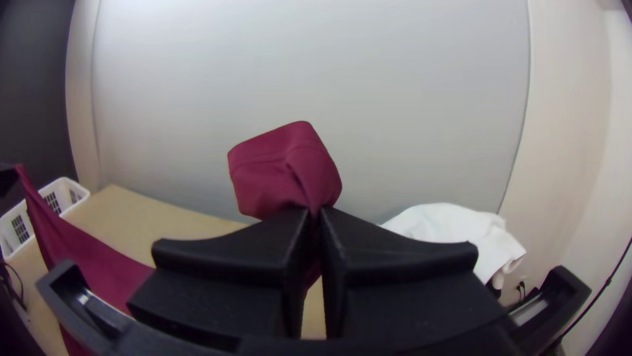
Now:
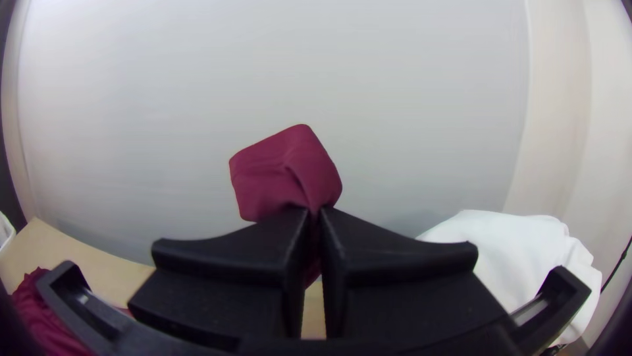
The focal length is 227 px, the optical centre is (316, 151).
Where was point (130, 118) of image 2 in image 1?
[224, 121]
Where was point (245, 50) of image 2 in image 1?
[309, 87]
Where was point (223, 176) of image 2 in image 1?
hidden
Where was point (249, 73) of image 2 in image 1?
[311, 101]
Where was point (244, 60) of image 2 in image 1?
[308, 93]
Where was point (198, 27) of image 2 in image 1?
[277, 67]
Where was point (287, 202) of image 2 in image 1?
on the gripper
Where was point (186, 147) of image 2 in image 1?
hidden
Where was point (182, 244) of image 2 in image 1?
on the gripper
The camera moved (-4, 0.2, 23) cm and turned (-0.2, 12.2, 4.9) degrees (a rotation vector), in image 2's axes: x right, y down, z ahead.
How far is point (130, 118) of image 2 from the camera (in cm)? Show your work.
Match in image 1: (224, 121)
Lens distortion: too large to triangulate
Estimated depth ≈ 33.8 cm
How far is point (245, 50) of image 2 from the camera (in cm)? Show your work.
Match in image 1: (309, 87)
Lens distortion: too large to triangulate
Estimated depth ≈ 33.5 cm
